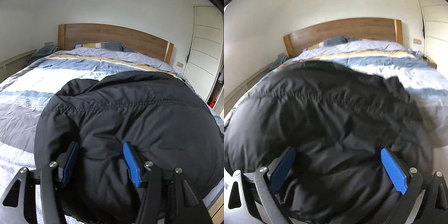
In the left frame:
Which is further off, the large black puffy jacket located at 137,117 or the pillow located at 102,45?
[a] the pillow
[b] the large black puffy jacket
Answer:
a
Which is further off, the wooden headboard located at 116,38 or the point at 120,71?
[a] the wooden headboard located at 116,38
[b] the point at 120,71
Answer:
a
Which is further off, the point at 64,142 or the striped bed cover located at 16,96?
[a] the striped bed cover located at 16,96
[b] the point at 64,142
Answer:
a
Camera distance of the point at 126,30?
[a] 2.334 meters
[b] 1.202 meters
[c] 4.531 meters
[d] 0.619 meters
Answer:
b
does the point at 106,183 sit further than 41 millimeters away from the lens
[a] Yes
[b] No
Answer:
a
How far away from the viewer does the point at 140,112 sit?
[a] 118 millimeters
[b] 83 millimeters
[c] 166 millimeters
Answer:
c
